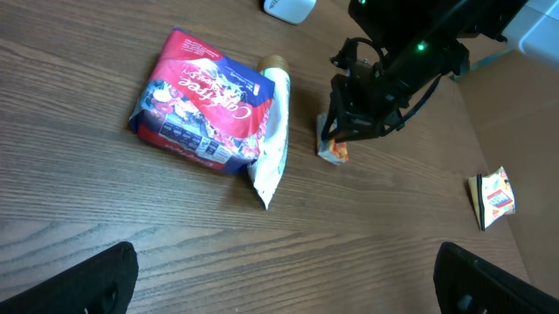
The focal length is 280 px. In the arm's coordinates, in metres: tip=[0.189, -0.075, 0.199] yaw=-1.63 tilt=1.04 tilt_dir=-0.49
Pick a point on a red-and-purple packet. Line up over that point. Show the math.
Red-and-purple packet: at (203, 109)
Going straight down, the gripper lands at: (137, 277)
Error right in the image ~ 0.019 m
Error up in the image ~ 0.157 m
Image right, in the arm's axes = (cos(yaw), sin(yaw)) = (cos(-1.63), sin(-1.63)) = (-0.059, -0.998)
Image up, in the arm's axes = (-sin(yaw), cos(yaw)) = (0.998, -0.059)
Move = error right * image right + error up * image up = 0.019 * (-0.059, -0.998) + 0.157 * (0.998, -0.059) = (0.156, -0.028) m
Goal = tip + move = (0.189, -0.075) + (0.156, -0.028) = (0.345, -0.103) m
Distance to move = sqrt(0.156**2 + (-0.028)**2) = 0.158 m
Lined up before the move (within 0.02 m)? 0.158 >= 0.02, so no
